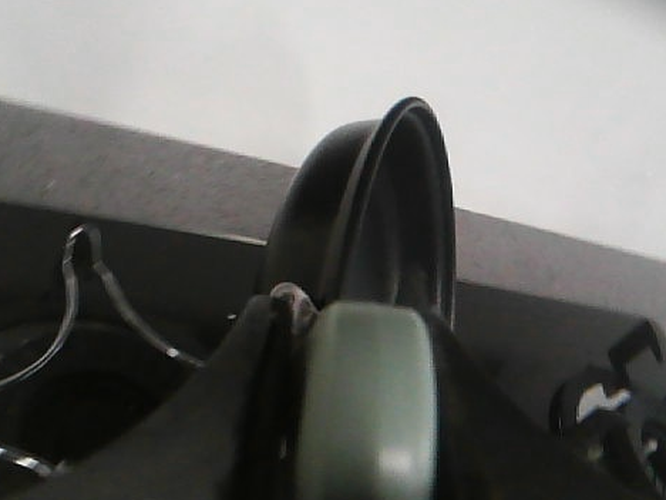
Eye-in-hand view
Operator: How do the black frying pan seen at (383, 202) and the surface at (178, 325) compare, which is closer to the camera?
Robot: The black frying pan seen at (383, 202)
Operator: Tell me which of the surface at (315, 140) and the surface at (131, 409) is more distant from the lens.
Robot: The surface at (315, 140)
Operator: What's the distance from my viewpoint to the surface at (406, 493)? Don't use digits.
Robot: Eight centimetres
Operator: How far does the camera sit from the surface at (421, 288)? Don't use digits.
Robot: Twenty-eight centimetres
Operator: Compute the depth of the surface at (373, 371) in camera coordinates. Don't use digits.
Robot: Nine centimetres
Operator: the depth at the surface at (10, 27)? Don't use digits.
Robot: Forty-four centimetres
